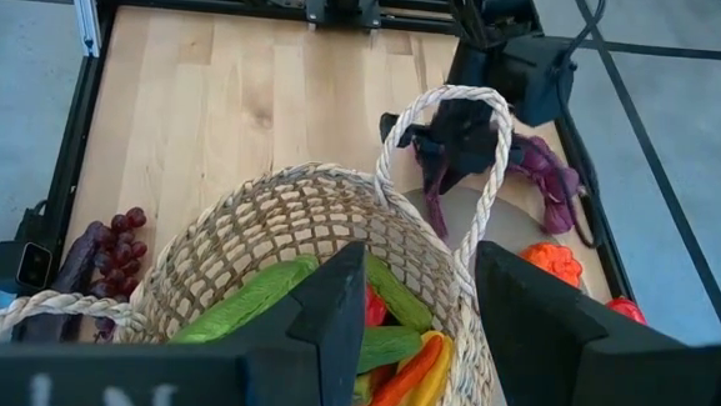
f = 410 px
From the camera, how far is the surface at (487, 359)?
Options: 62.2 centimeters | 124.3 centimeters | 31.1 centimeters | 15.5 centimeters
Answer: 31.1 centimeters
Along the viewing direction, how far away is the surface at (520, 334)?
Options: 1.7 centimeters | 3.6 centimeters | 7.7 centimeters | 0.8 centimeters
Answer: 7.7 centimeters
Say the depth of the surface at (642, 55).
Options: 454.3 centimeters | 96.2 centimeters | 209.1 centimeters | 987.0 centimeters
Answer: 209.1 centimeters
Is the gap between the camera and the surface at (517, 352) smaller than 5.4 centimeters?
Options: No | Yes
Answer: No
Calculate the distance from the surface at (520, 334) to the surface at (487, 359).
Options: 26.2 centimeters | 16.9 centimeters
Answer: 26.2 centimeters
